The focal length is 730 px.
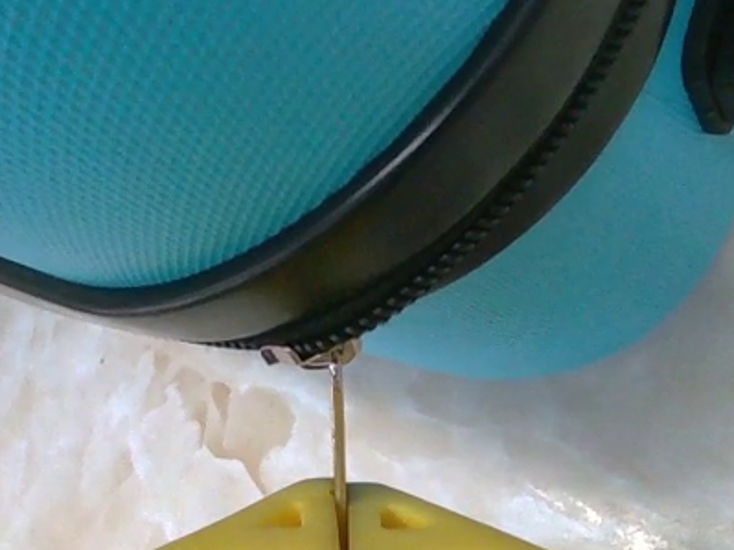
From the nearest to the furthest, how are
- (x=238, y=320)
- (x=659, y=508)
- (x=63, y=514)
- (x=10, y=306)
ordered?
(x=238, y=320) → (x=659, y=508) → (x=63, y=514) → (x=10, y=306)

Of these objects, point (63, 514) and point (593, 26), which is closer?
point (593, 26)

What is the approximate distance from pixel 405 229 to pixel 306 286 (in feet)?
0.04

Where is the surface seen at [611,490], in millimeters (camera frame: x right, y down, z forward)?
(52, 46, 157)

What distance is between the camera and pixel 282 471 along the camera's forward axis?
0.21 m

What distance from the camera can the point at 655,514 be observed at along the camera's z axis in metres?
0.15

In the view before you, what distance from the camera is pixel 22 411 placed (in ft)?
0.99

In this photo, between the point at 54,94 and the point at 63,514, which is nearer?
the point at 54,94

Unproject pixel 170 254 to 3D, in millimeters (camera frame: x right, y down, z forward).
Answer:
(-21, -2, 75)

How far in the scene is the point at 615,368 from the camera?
0.17 metres

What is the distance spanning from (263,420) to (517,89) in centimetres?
17.2

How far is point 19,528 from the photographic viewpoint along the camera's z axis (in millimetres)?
273

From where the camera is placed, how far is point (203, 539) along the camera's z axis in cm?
7.5

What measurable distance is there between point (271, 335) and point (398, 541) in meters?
0.03

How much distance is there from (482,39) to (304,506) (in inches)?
2.13

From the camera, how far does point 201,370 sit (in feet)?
0.80

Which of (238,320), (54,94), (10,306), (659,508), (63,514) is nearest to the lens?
(54,94)

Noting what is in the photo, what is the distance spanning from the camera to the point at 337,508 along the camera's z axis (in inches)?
3.26

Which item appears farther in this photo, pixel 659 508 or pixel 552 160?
pixel 659 508

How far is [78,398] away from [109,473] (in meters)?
0.04

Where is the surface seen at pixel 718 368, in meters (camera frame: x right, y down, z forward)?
(0.073, 0.019, 0.153)

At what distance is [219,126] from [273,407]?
0.17m

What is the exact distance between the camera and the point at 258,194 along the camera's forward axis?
0.07m
